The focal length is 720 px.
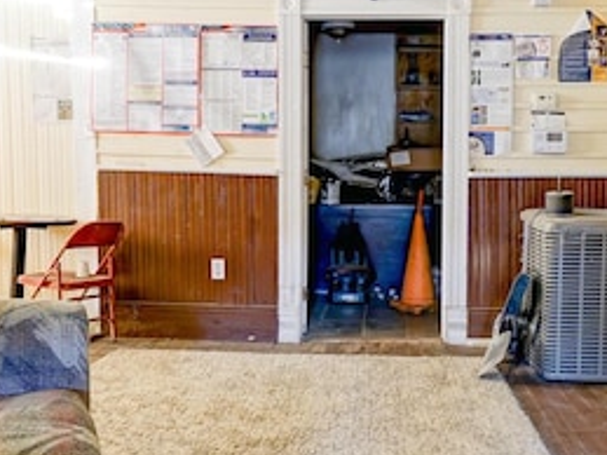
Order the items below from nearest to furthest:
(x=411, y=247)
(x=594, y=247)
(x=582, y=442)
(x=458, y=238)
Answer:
(x=582, y=442) < (x=594, y=247) < (x=458, y=238) < (x=411, y=247)

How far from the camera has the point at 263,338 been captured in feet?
14.5

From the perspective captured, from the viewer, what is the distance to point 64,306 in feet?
7.08

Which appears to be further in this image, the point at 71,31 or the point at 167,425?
the point at 71,31

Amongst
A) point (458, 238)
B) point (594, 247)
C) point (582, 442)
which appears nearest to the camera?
point (582, 442)

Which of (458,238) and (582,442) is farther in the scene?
(458,238)

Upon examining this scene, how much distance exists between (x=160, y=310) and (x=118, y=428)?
1429mm

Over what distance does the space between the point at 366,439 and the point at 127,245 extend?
216 centimetres

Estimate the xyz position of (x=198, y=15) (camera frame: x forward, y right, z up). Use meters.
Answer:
(4.24, -0.61, 1.25)

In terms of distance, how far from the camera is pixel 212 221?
4378 millimetres

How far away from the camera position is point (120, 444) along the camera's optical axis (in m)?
2.91

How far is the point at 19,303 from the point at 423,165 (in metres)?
4.26

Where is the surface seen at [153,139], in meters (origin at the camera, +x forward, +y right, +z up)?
(4.35, -0.88, 0.53)

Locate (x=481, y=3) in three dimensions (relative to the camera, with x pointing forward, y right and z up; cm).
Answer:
(405, 104, 130)

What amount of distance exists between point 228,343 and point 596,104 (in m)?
2.57

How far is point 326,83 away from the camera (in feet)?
21.5

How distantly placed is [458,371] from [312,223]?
220 cm

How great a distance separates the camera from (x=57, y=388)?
206cm

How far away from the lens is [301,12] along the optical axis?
4.17 m

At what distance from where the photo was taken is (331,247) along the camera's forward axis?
568cm

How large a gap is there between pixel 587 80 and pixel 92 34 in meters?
2.91

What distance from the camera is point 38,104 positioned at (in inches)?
179
